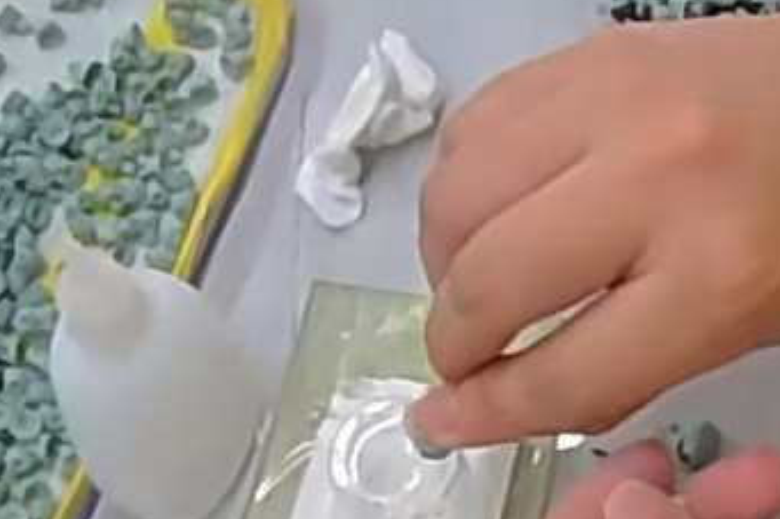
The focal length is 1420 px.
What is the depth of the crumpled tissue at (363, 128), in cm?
39.5
